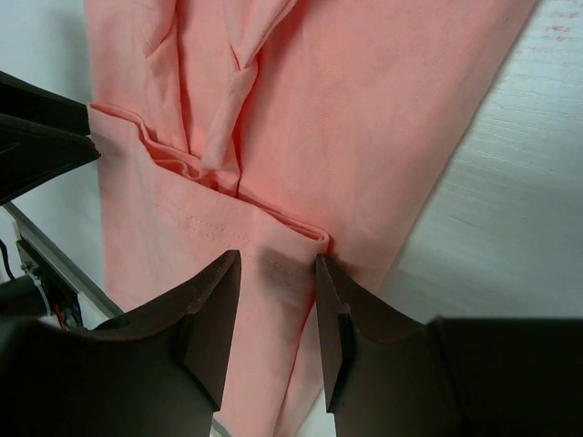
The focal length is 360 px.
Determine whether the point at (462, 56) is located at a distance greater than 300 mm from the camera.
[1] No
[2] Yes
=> 1
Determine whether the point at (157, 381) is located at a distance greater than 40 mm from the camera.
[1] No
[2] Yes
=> 2
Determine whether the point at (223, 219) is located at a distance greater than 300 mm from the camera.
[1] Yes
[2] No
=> 2
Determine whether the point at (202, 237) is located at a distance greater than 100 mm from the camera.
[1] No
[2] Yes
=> 2
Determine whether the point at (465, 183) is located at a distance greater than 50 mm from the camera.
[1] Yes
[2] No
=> 1
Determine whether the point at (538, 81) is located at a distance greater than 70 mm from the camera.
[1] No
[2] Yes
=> 2
